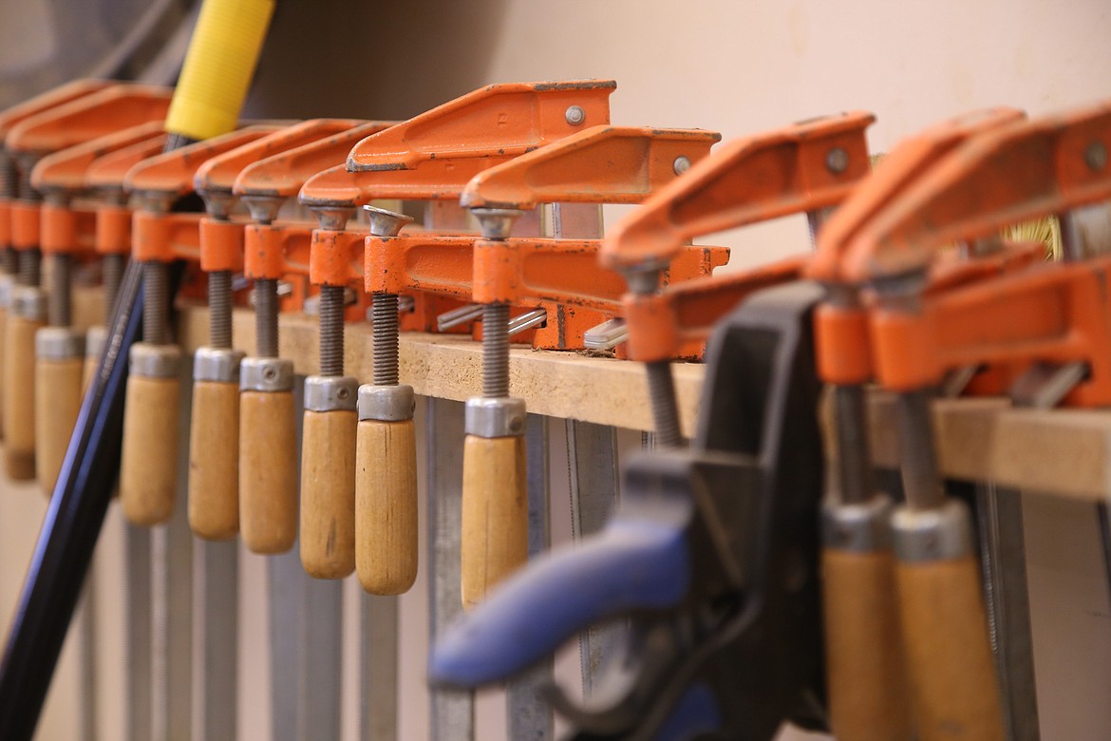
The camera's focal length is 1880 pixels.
Judging by the image, how wide do you think the wooden clamp handle at (328, 478) is, in cm? Answer: The wooden clamp handle at (328, 478): about 2.5cm.
Width of the blue tool handle at (564, 598) please. Report lengths in cm. Answer: Around 2.6cm across.
How far apart, point to point, are the metal screw thread at (919, 452) and the wooden clamp handle at (328, 478), in cm? Answer: I get 35.9cm.
Looking at the picture, what's the actual width of the metal screw thread at (919, 452), in cm? Answer: I'd estimate 1.2cm.
How far away does the blue tool handle at (564, 598) sit from the point where this was shot, in cm? Answer: The depth is 59.7cm.
The wooden clamp handle at (328, 478), length end to end, in cm? Answer: 9.7cm or so.
Any idea how wide the threaded screw rod at (496, 350) is, in cm? Answer: About 1.1cm.
